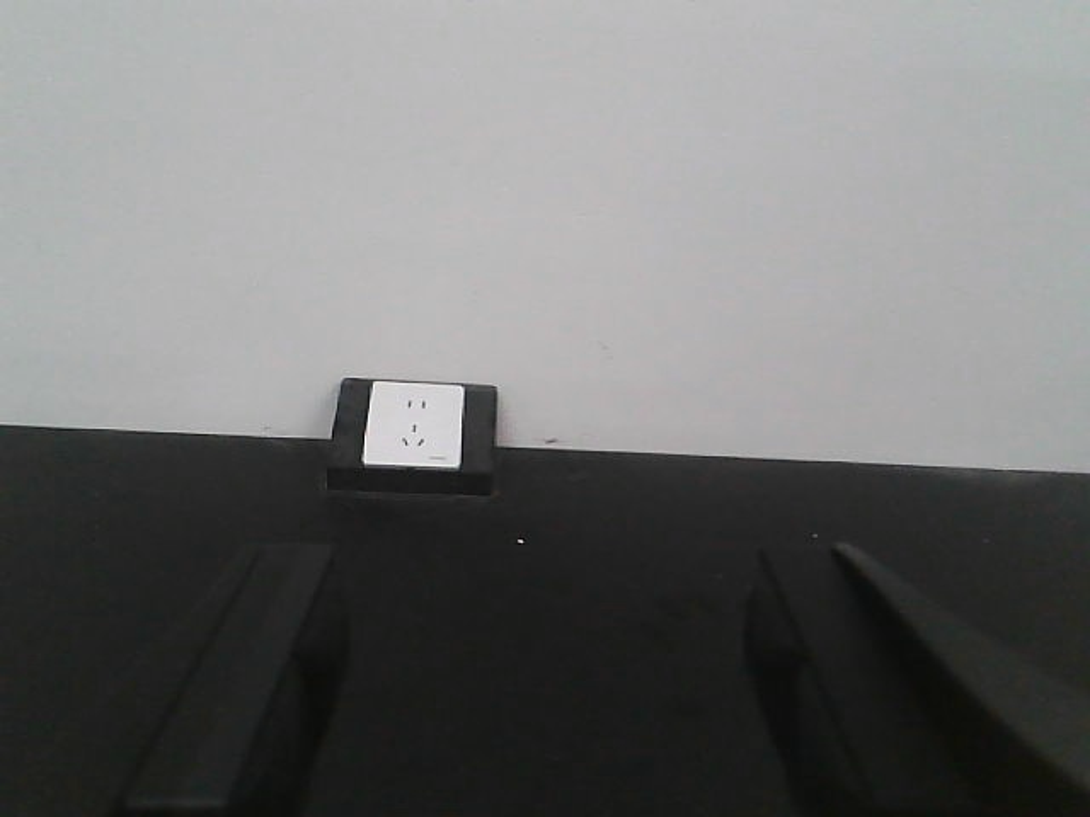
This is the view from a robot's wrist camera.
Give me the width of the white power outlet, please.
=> ~8.4 centimetres
